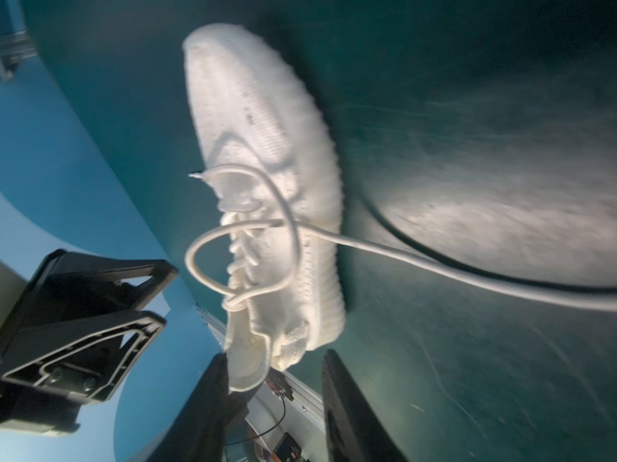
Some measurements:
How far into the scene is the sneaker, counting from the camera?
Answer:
About 0.141 m.
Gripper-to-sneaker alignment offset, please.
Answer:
0.004 m left and 0.062 m up.
